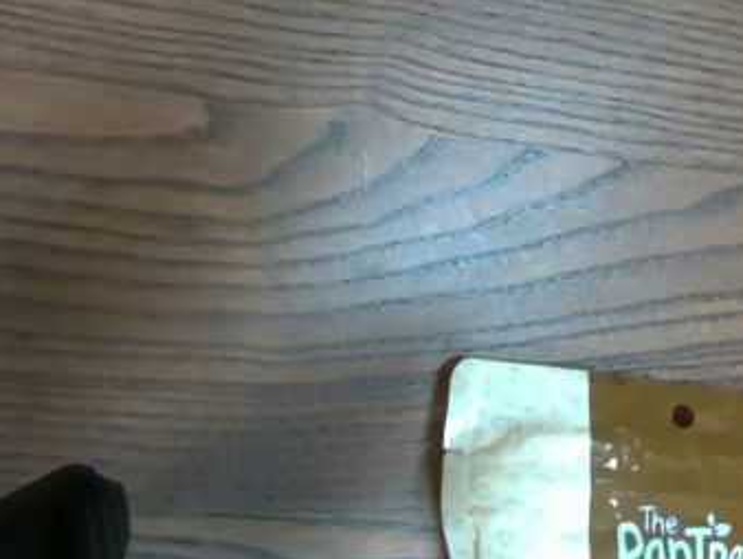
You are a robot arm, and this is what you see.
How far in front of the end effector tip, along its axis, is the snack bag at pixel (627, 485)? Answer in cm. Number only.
9.1
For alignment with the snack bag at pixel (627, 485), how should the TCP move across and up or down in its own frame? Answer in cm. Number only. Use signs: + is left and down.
[-5.2, 8.3]
